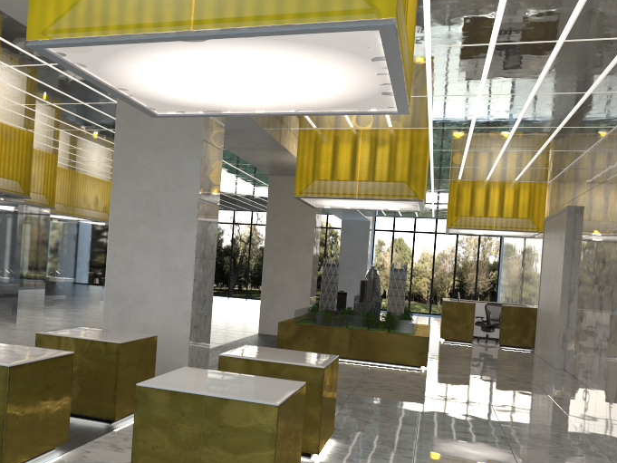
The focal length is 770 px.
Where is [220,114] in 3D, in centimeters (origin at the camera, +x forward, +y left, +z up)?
(972, 106, 145)

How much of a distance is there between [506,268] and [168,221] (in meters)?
35.0

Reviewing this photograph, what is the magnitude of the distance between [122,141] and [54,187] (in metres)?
15.2

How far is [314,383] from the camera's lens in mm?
9649

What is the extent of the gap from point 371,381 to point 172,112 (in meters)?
9.64

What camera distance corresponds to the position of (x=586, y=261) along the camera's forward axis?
22291mm

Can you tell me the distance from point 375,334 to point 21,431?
14155mm

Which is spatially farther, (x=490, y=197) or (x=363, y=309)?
(x=490, y=197)

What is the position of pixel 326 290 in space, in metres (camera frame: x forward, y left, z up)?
(23.29, -0.46, -1.69)

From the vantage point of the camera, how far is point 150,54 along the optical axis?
6989mm

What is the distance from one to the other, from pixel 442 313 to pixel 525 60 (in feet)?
57.9

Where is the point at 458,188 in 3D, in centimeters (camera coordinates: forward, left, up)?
(3118, -518, 152)

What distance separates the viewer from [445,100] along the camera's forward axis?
17263 mm

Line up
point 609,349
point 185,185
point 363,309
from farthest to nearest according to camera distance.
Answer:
point 363,309 → point 609,349 → point 185,185

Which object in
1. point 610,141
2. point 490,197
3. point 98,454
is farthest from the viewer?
point 490,197

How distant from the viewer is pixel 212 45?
6714mm

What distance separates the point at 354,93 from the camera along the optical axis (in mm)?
8567

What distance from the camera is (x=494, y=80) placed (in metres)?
15.5

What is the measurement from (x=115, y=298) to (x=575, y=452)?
7.18m

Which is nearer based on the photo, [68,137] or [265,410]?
[265,410]

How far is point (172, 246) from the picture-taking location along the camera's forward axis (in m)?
13.2

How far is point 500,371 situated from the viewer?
73.4 feet
